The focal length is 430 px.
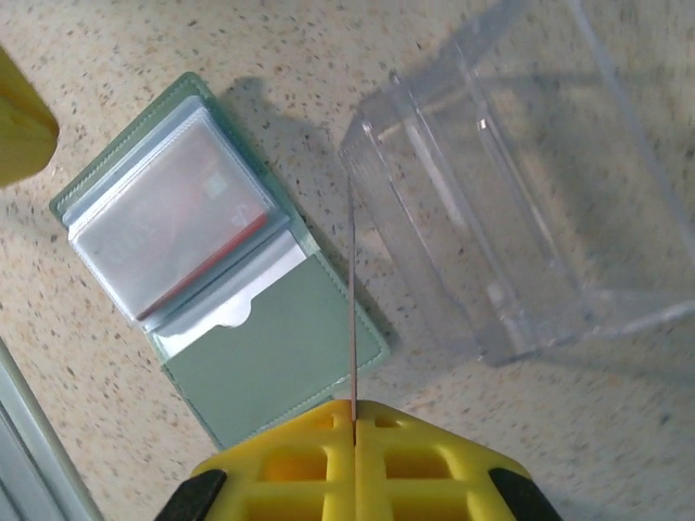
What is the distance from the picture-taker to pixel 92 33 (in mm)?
205

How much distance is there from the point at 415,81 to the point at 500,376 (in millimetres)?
135

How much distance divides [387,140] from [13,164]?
0.437 ft

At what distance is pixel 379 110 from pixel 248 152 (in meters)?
0.062

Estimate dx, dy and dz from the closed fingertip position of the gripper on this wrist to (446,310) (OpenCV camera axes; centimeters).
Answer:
(4.3, -1.4, 9.8)

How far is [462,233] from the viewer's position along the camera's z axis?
7.31 inches

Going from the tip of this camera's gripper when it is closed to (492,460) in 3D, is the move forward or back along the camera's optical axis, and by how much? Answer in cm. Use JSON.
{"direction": "back", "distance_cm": 2.9}

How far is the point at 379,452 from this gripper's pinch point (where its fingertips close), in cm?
2.6

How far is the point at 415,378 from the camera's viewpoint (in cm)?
19.9

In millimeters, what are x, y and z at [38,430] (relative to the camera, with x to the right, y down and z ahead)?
(-175, 93, 237)

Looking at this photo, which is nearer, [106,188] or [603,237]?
[603,237]

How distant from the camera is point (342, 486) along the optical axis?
5.8cm

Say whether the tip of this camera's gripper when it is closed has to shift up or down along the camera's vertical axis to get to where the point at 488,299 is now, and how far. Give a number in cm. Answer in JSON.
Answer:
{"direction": "up", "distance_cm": 2.0}

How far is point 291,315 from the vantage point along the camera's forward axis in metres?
0.196

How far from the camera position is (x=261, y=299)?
0.197 meters

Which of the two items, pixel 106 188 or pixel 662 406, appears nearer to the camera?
pixel 662 406

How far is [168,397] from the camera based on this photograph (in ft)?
0.734

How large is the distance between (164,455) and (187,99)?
0.184 metres

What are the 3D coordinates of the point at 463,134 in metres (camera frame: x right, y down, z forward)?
(0.049, -0.056, 0.181)

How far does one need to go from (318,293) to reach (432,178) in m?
0.072

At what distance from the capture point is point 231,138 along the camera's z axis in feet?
0.628

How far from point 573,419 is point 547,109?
0.444 feet

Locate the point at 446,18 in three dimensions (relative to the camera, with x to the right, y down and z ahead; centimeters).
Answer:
(4.1, -10.3, 17.6)

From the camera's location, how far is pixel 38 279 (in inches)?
9.00

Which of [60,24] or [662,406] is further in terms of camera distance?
[60,24]
